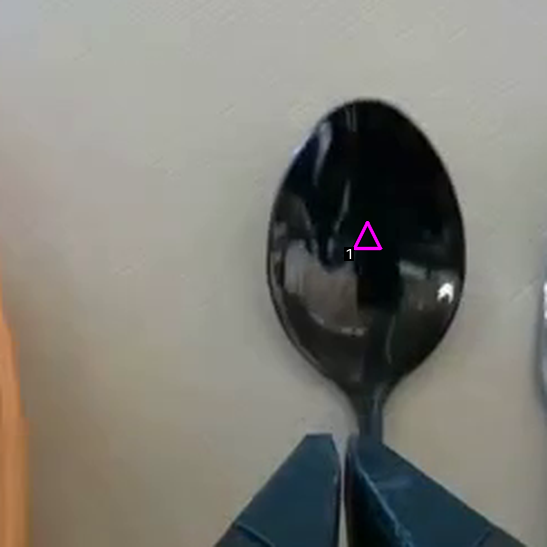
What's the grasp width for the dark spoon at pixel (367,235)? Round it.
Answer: 4 centimetres
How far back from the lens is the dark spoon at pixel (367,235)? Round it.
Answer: 15 centimetres
